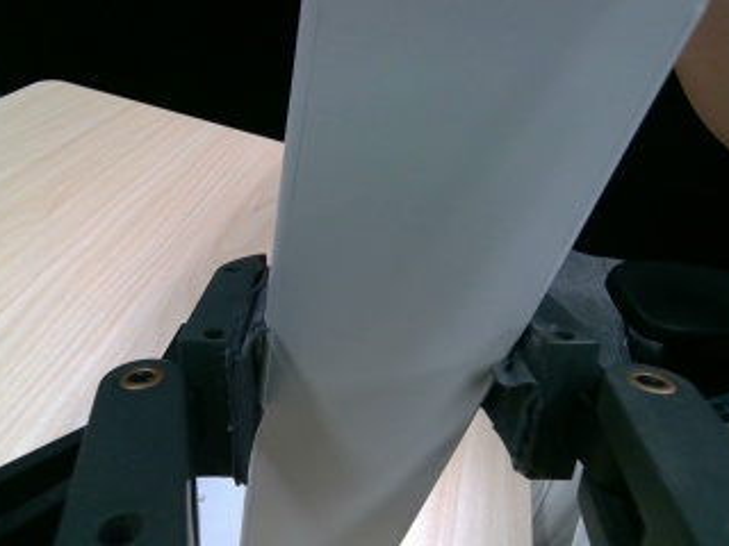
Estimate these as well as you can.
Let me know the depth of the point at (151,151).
50.4 centimeters.
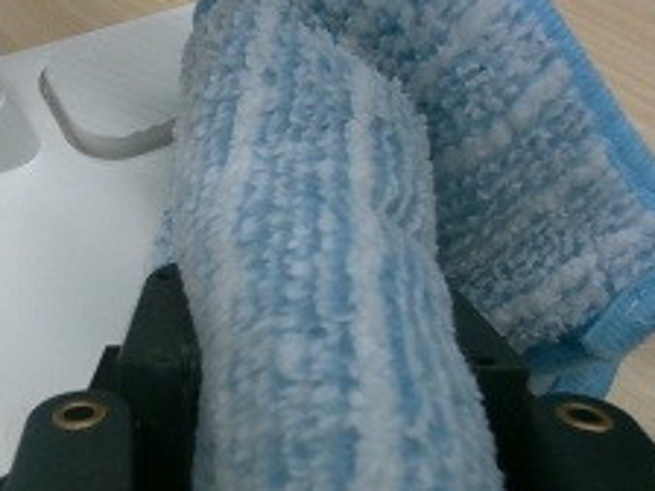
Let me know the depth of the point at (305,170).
8.5 centimeters.
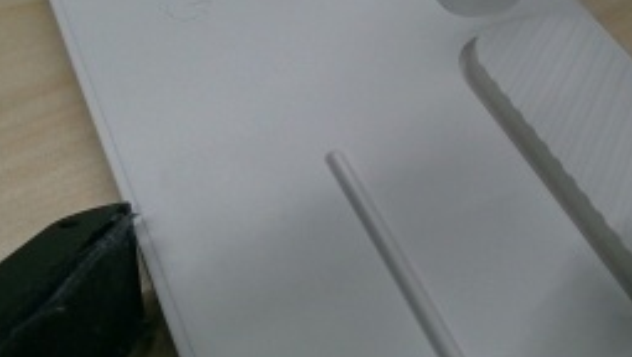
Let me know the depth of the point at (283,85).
11.7 centimeters.
